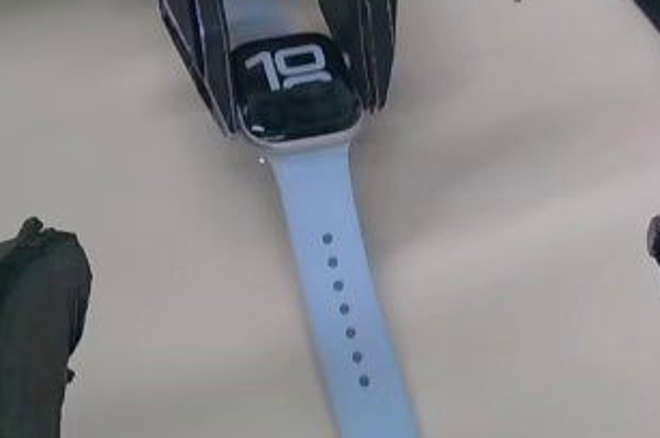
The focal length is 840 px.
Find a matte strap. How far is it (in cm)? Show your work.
Location: (362, 372)
Edge pixels: (317, 349), (386, 332)
Size in the image = √((386 − 317)² + (349 − 332)²) = 71 px
Actual size ≈ 2.0 cm
Distance = focal length × actual size / size in the image = 840 × 2.0 / 71 = 23.7 cm
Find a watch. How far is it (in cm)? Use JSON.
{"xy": [295, 93], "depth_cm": 23.3}
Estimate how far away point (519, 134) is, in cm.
27.4
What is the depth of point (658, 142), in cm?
26.9
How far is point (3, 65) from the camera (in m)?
0.310
